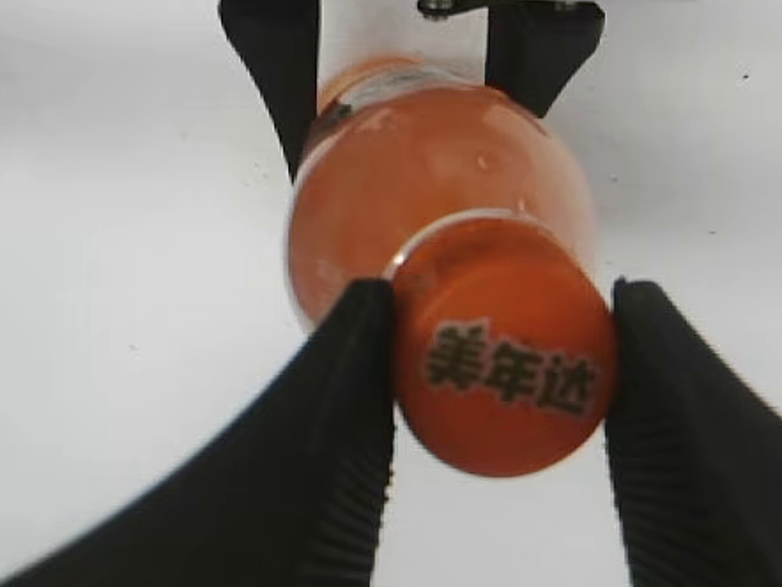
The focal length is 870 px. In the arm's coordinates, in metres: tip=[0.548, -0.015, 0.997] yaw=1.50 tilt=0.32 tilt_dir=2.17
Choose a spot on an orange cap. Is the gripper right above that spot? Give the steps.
Orange cap: at (505, 368)
Where the gripper would land: (505, 352)
Error right in the image: about -0.004 m
Error up in the image: about 0.006 m
Image right, in the arm's axes = (cos(yaw), sin(yaw)) = (cos(1.50), sin(1.50)) = (0.071, 0.997)
Image up, in the arm's axes = (-sin(yaw), cos(yaw)) = (-0.997, 0.071)
Move = error right * image right + error up * image up = -0.004 * (0.071, 0.997) + 0.006 * (-0.997, 0.071) = (-0.006, -0.004) m
Goal = tip + move = (0.548, -0.015) + (-0.006, -0.004) = (0.542, -0.019) m
Length of the move = sqrt((-0.006)^2 + (-0.004)^2) = 0.007 m
Lined up (within 0.02 m)? 0.007 < 0.02, so yes
